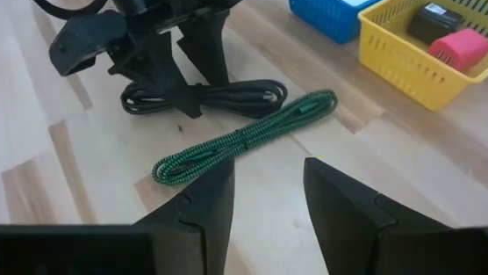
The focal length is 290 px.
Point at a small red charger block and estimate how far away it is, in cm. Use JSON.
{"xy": [463, 47], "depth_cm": 27.1}
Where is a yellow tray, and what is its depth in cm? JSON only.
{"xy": [395, 55], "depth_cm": 25.8}
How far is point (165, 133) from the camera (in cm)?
26.0
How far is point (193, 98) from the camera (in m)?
0.258
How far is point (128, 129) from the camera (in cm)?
26.4
